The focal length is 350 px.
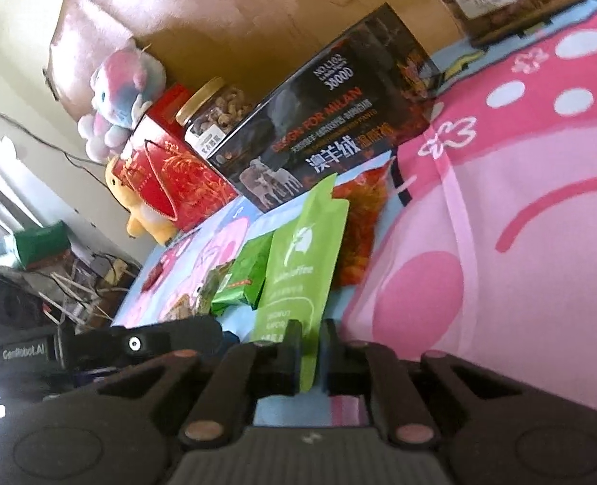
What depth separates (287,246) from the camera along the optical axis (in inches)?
7.93

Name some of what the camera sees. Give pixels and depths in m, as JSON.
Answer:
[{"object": "red-orange snack bag", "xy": [362, 228], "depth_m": 0.194}, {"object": "pouch", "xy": [302, 267], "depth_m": 0.172}, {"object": "red gift bag", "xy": [166, 176], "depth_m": 0.549}]

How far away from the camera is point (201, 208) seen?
0.59 m

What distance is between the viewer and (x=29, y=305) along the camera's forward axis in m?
0.77

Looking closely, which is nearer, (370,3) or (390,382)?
(390,382)

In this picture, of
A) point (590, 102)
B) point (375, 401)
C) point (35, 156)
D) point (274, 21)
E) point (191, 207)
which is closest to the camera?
point (375, 401)

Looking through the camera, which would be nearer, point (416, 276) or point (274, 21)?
point (416, 276)

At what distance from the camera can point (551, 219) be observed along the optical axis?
10.4 centimetres

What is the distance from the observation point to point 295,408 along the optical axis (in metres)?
0.14

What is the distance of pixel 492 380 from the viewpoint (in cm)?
7.0

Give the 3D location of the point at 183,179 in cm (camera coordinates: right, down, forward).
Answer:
(-18.4, -10.1, 54.5)

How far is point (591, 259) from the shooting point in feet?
0.27

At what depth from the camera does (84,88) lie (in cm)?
63.3

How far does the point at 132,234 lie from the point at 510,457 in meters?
0.79

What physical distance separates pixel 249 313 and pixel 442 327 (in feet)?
0.48

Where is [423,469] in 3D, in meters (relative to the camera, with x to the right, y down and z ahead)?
(0.019, 0.036, 0.045)

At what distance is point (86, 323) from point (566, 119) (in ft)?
3.33

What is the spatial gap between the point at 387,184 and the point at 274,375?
0.15 m
